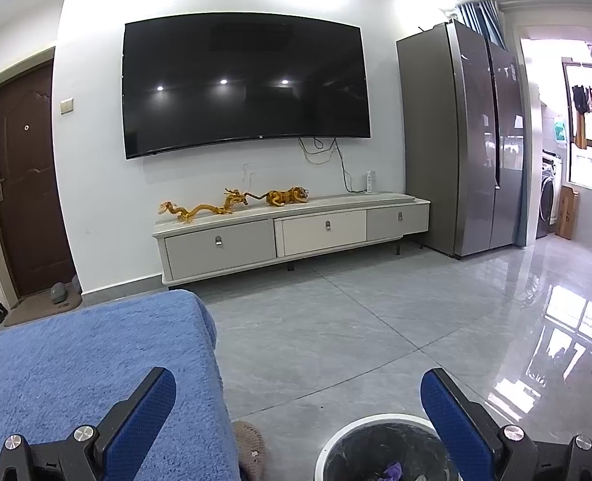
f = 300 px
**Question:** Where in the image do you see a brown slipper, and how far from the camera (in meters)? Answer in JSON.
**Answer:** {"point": [251, 447], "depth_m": 0.6}

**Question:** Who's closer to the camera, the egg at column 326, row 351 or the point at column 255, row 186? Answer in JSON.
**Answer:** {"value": null}

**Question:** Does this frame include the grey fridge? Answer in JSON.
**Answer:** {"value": true}

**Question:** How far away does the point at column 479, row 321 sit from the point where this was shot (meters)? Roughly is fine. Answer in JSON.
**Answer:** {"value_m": 1.1}

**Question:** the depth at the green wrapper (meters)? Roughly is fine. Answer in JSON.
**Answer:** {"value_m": null}

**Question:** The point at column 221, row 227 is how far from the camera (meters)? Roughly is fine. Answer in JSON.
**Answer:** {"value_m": 1.5}

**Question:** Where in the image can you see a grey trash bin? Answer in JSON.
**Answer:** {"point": [337, 461]}

